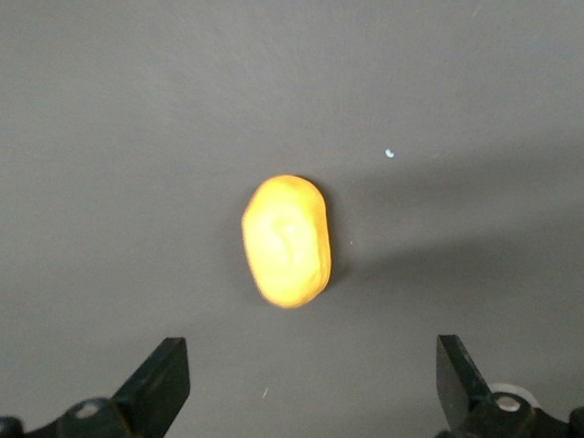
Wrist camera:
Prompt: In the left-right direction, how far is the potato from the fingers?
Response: 2.4 centimeters left

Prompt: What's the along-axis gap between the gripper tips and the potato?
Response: About 11.4 centimeters

